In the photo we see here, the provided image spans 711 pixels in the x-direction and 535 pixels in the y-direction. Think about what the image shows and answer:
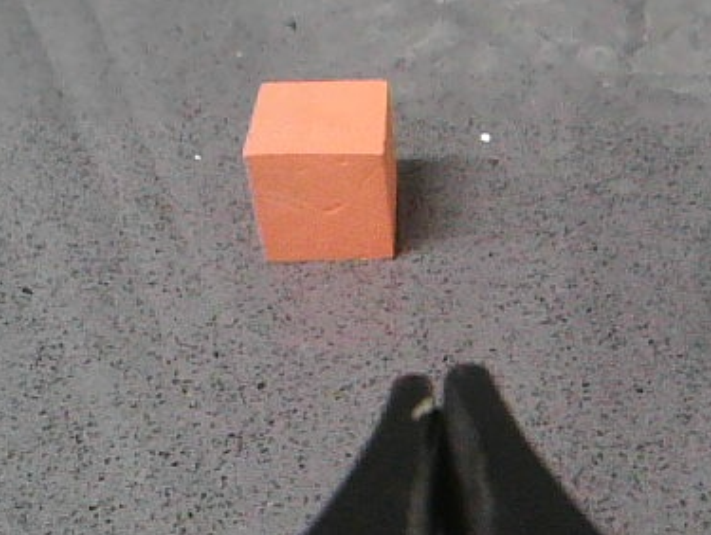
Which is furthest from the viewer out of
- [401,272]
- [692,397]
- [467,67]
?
[467,67]

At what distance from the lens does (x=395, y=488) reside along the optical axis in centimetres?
8.7

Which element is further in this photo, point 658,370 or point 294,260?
point 294,260

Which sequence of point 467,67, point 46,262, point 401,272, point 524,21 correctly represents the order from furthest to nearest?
point 524,21 > point 467,67 > point 46,262 > point 401,272

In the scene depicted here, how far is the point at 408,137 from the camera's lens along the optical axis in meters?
0.499

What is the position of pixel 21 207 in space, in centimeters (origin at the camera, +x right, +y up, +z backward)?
(-16.5, 3.1, -48.2)

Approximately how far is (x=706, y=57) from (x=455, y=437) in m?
0.502

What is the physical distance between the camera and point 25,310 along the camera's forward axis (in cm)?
42.6

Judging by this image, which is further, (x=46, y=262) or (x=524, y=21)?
(x=524, y=21)

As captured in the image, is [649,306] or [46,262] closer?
[649,306]

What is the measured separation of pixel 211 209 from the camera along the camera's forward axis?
1.535ft

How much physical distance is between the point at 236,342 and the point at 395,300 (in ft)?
0.227

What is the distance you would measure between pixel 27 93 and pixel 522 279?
1.067ft

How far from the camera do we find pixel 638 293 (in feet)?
1.306

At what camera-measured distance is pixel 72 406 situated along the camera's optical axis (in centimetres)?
38.3

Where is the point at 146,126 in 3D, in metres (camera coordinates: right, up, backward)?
(-0.115, 0.079, -0.528)

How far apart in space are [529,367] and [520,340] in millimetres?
14

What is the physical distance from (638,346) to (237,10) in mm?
377

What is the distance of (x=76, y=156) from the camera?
511 mm

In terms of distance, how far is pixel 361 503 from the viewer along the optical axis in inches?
3.34

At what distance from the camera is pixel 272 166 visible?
1.301ft

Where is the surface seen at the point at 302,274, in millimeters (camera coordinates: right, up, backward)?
(-24, -3, -427)

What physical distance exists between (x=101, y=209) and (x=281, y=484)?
0.194 m
